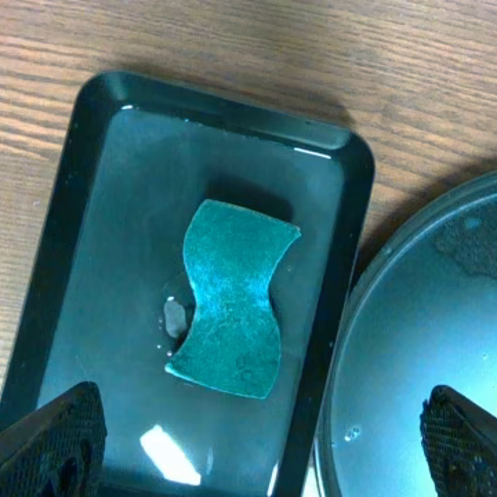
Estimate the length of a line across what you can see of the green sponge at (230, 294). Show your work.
Real size: about 11.5 cm
Endpoints: (212, 390), (248, 208)
Apparent size = sqrt((248 - 212)^2 + (390 - 208)^2) = 186 px
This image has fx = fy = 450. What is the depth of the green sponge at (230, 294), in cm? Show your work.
Depth = focal length * real size / apparent size = 450 * 11.5 / 186 = 27.8 cm
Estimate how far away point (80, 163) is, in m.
0.291
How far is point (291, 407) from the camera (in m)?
0.310
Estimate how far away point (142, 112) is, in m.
0.308
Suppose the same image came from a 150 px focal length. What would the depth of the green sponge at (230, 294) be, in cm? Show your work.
Depth = focal length * real size / apparent size = 150 * 11.5 / 186 = 9.3 cm
